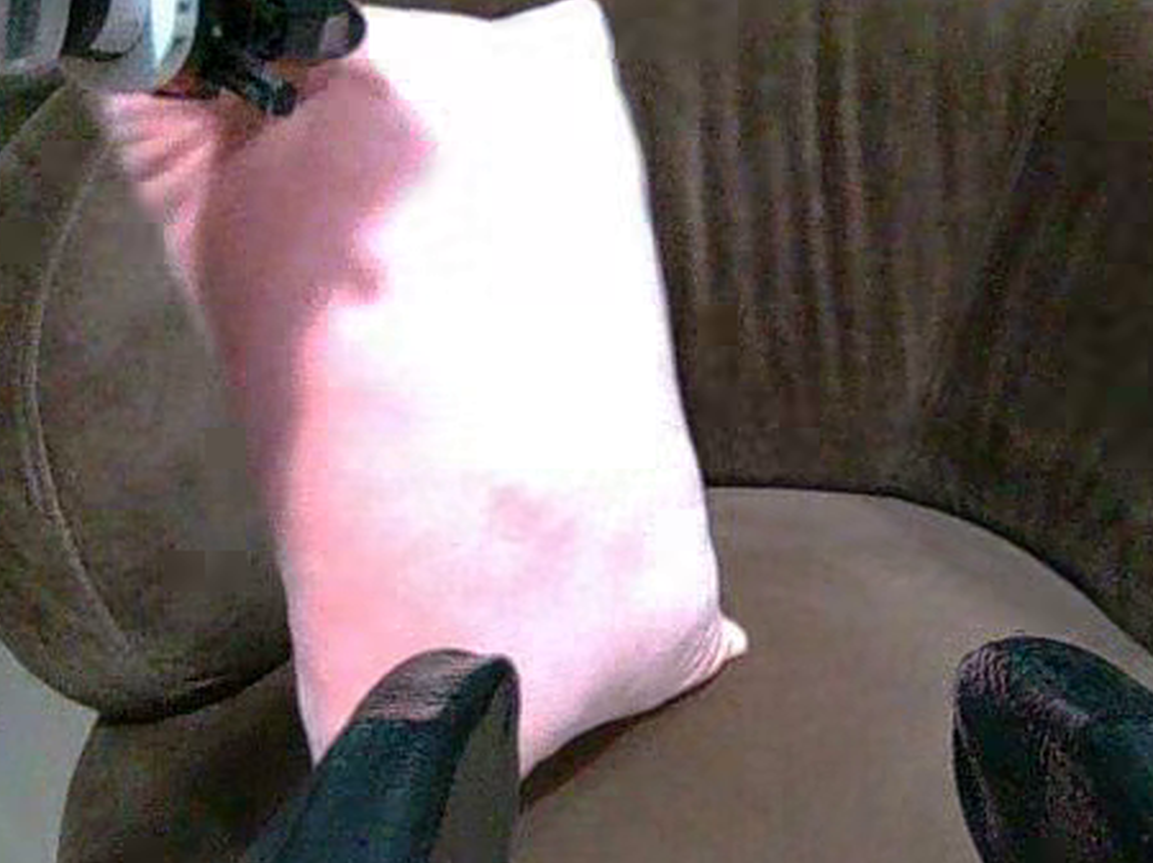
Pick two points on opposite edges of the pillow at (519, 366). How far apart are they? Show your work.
True size ≈ 21.6 cm
Edge pixels: (255, 454), (664, 319)
Size in the image = √((664 - 255)² + (454 - 319)²) = 431 px
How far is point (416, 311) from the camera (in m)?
0.46
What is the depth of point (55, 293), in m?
0.54
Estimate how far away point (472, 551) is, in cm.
47.8
